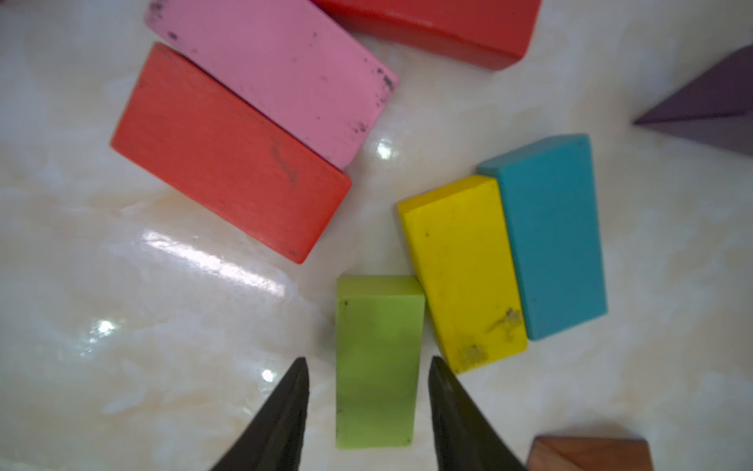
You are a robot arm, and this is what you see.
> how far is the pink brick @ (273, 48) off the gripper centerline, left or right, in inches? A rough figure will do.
1in left
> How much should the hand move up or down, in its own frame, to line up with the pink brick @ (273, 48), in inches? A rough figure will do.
4in up
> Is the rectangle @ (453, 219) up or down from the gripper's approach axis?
up
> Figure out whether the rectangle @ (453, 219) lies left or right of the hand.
right
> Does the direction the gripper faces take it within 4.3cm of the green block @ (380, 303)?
yes
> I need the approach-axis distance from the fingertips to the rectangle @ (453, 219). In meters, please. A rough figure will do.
0.01m
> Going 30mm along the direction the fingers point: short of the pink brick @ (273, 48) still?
no
